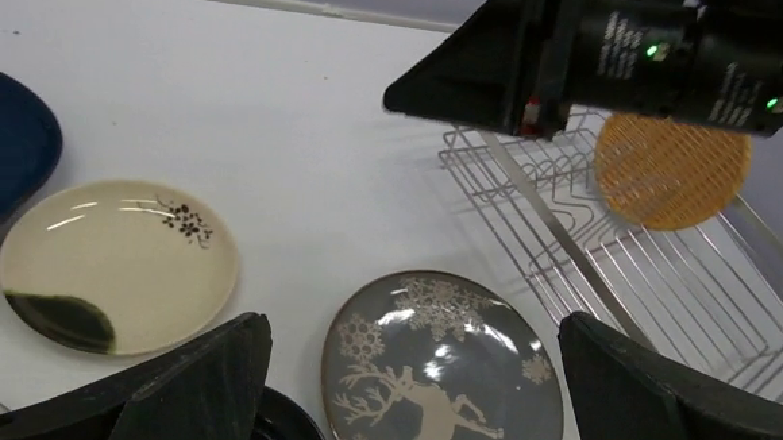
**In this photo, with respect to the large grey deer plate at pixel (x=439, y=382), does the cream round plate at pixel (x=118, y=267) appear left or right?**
left

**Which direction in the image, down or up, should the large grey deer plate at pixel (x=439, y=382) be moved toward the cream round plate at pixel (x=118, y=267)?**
up

